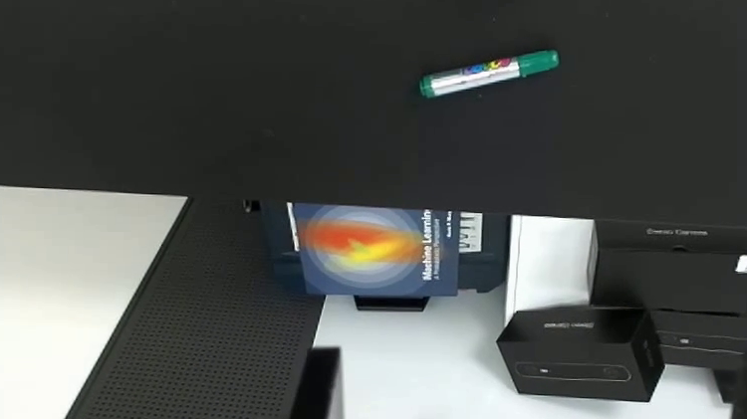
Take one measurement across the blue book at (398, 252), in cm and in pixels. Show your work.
Actual span ≈ 23.4 cm
Edge pixels: (299, 248), (457, 255)
Apparent span = √((457 - 299)² + (255 - 248)²) = 158 px
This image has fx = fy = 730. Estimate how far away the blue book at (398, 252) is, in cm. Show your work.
Depth = focal length × actual span / apparent span = 730 × 23.4 / 158 = 108.1 cm
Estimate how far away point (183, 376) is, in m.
1.09
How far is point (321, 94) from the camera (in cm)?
66.9
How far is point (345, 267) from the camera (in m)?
1.10
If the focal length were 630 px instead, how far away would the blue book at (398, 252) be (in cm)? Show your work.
Depth = focal length × actual span / apparent span = 630 × 23.4 / 158 = 93.3 cm
